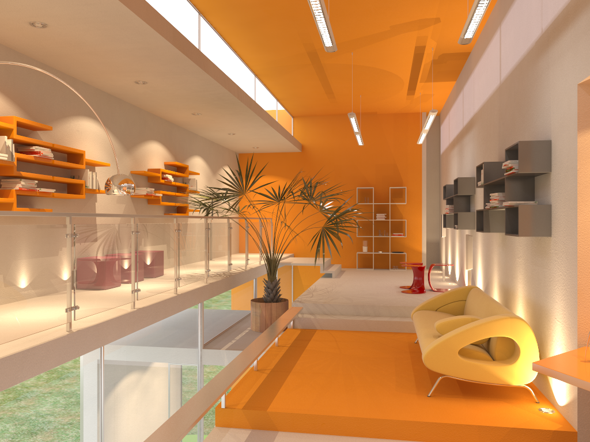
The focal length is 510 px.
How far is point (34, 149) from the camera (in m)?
5.356
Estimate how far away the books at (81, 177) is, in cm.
616.3
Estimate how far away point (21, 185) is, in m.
5.106
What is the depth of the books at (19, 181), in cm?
513.2
